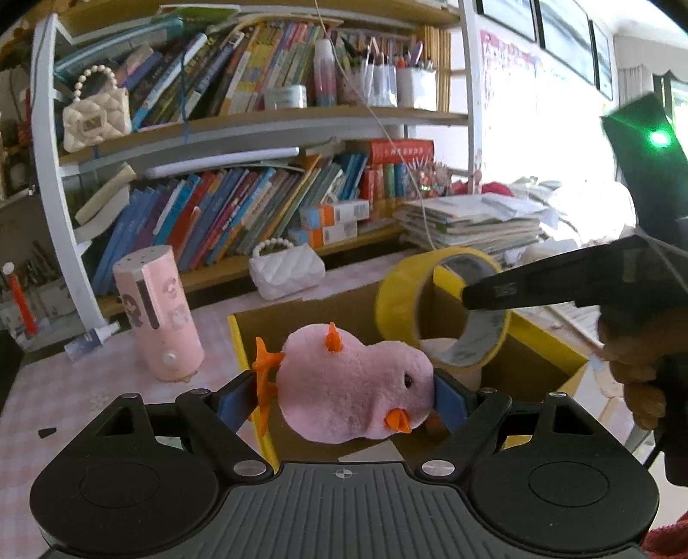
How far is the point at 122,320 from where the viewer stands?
49.9 centimetres

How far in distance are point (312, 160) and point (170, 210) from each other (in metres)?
0.312

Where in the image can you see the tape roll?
(400,296)

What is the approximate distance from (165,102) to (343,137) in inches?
19.17

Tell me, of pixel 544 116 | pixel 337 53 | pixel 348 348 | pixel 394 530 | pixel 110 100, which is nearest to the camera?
pixel 394 530

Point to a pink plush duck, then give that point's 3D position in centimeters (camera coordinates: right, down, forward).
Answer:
[352, 387], at (0.3, 3.4, 11.7)

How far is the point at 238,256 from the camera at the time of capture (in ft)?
2.129

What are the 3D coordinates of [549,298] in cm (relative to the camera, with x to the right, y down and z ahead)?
(10.0, 0.1, 13.5)

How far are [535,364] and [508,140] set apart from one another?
4.586ft

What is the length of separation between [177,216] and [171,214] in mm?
13

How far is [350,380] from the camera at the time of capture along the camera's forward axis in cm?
11.7

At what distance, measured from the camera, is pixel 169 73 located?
40.3 centimetres

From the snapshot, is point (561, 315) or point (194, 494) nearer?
point (194, 494)

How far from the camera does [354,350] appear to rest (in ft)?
0.410

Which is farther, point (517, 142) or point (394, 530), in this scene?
point (517, 142)

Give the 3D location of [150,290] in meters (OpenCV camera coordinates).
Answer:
(-0.222, -0.007, 0.317)

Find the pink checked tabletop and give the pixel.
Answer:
(56,387)

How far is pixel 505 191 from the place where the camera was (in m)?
0.812

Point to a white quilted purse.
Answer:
[288, 271]

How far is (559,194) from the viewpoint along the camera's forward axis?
4.010ft

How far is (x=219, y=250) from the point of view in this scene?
62.4 cm
